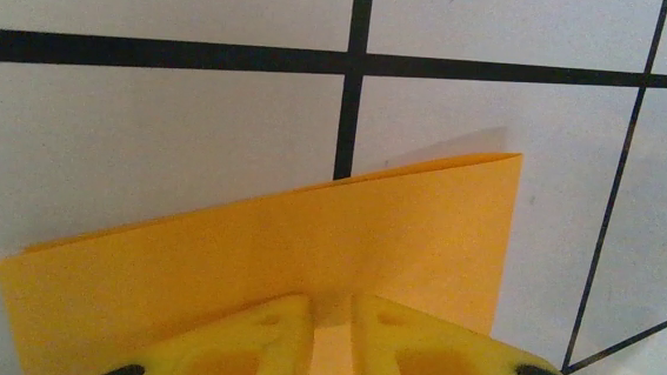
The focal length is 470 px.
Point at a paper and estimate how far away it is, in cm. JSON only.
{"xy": [414, 236], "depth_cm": 10.1}
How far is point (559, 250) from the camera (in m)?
0.135
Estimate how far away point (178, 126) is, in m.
0.071
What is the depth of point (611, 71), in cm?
12.3
